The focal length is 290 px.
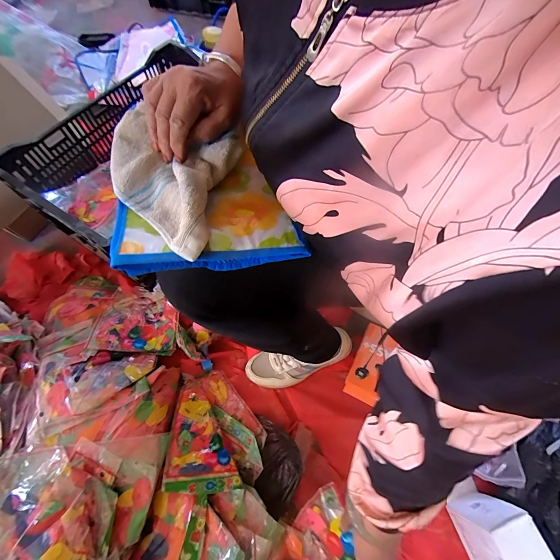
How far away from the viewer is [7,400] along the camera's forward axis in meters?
0.582

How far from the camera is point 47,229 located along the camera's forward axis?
2.829 ft

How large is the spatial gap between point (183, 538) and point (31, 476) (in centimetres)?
29.3

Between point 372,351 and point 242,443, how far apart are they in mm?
339

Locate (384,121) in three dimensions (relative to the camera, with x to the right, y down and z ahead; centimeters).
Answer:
(5.6, -8.6, 15.7)

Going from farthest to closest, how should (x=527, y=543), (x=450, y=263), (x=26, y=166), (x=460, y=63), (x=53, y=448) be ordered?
(x=26, y=166), (x=53, y=448), (x=527, y=543), (x=450, y=263), (x=460, y=63)

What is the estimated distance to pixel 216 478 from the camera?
1.763ft

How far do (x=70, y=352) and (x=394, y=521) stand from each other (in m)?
0.658

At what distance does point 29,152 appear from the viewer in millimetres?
684

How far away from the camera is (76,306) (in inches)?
27.98

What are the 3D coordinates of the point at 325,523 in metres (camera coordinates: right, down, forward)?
(0.074, 0.397, 0.474)

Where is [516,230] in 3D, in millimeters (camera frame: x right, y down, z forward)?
(100, -21, 123)

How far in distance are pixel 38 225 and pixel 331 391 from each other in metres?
0.927

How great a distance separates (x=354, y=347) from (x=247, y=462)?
13.14 inches

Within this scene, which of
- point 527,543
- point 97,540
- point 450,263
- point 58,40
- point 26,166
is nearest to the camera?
point 450,263

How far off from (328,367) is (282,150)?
1.788ft

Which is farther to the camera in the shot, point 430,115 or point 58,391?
point 58,391

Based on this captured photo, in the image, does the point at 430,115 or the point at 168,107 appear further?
the point at 168,107

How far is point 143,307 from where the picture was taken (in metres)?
0.704

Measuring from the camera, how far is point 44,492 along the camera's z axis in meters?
0.499

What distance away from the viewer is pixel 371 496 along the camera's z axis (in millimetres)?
332

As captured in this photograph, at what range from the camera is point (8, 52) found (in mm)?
1037

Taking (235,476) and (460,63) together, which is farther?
(235,476)
